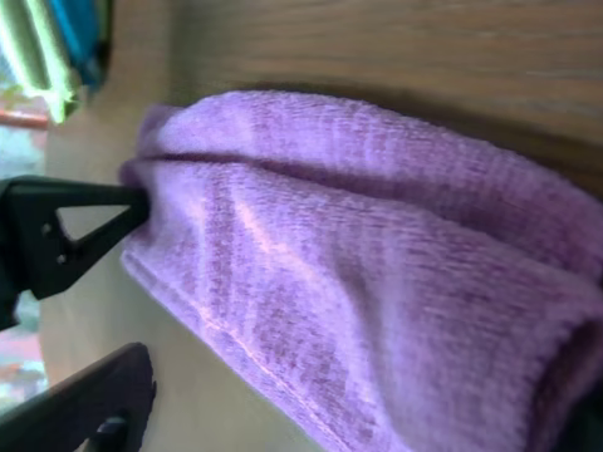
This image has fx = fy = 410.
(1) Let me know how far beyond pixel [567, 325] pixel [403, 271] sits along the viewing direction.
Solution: 1.0 inches
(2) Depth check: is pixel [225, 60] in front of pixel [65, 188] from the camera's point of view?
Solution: yes
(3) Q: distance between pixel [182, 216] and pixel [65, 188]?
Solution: 3.3 inches
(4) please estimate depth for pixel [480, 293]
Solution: 2.9 inches
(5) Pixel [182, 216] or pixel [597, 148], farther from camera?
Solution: pixel [182, 216]
